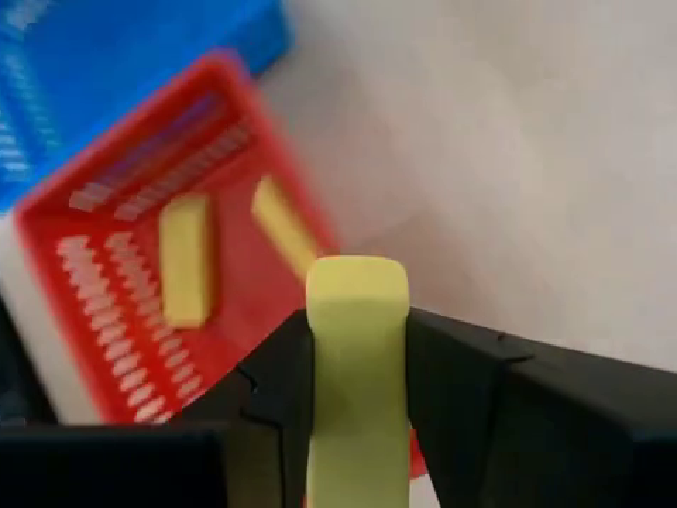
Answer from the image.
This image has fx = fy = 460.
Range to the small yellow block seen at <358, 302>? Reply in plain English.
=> The distance between the lens and the small yellow block seen at <358, 302> is 9.2 cm.
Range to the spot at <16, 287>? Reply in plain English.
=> The distance between the lens and the spot at <16, 287> is 24.7 cm.
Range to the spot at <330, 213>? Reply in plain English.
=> The distance between the lens and the spot at <330, 213> is 19.8 cm.
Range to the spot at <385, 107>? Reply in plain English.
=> The distance between the lens and the spot at <385, 107> is 19.0 cm.
